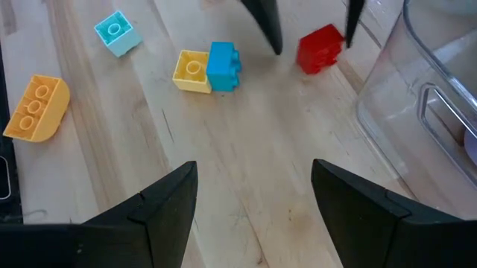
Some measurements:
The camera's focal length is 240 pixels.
The pale teal block at (x=117, y=33) — how wide is it in reality (centimeters)? 3.3 cm
Checking: how far is the blue block at (x=222, y=65) from the yellow block at (x=191, y=71) (centimeters)? 3.3 cm
Judging from the image, how far is the pale teal block at (x=117, y=33) from the orange block at (x=35, y=109) (centimeters)? 10.6 cm
how long the orange block at (x=35, y=109) in real life
Answer in centimeters. 6.4 cm
